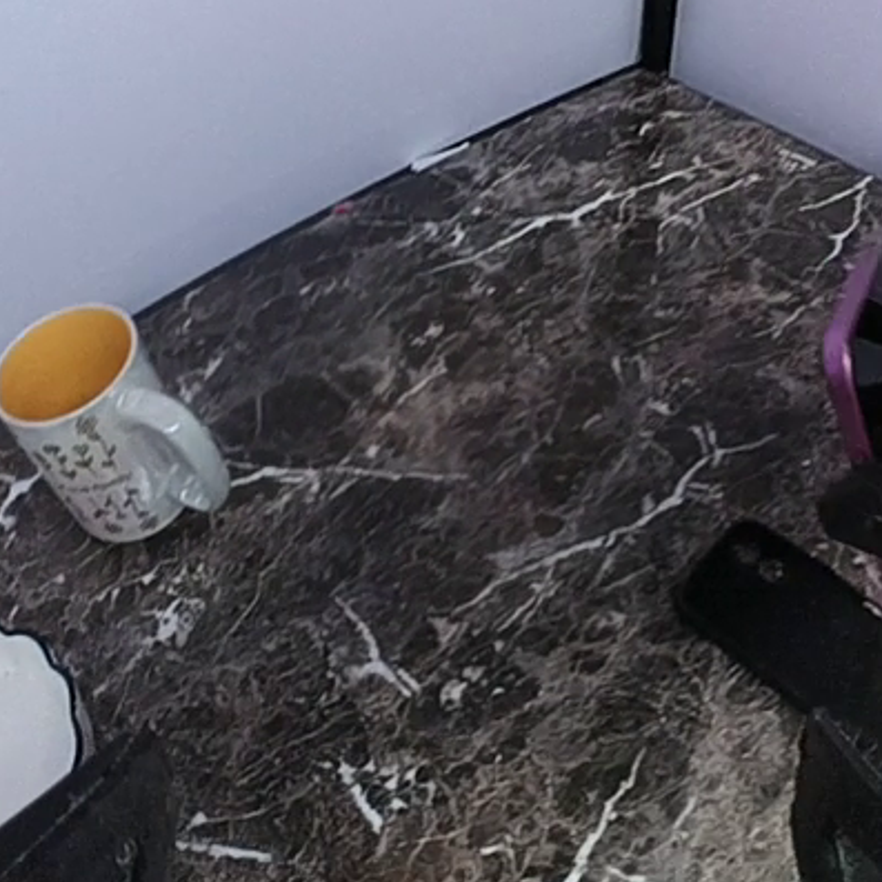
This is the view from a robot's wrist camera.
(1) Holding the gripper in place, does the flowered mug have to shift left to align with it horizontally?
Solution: No.
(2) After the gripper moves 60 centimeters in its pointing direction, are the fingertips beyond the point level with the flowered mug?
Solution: Yes.
